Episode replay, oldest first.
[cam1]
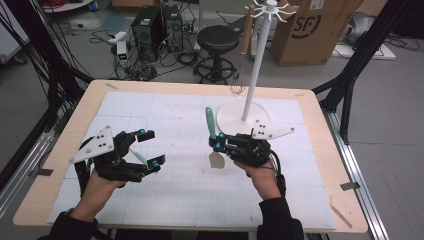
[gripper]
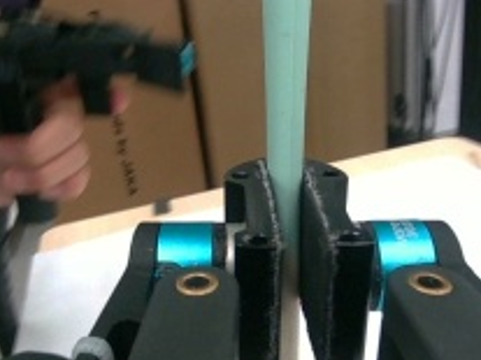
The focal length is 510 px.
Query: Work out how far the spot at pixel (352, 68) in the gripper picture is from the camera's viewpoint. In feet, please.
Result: 6.5 feet
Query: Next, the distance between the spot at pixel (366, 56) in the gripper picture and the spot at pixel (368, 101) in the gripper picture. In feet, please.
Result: 0.6 feet
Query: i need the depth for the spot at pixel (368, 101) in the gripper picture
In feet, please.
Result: 6.7 feet
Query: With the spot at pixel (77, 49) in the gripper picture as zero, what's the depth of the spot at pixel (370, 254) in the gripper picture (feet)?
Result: -0.6 feet
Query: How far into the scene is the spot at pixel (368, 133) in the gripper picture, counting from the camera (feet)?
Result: 6.9 feet
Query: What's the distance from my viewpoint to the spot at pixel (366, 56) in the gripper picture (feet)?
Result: 6.5 feet
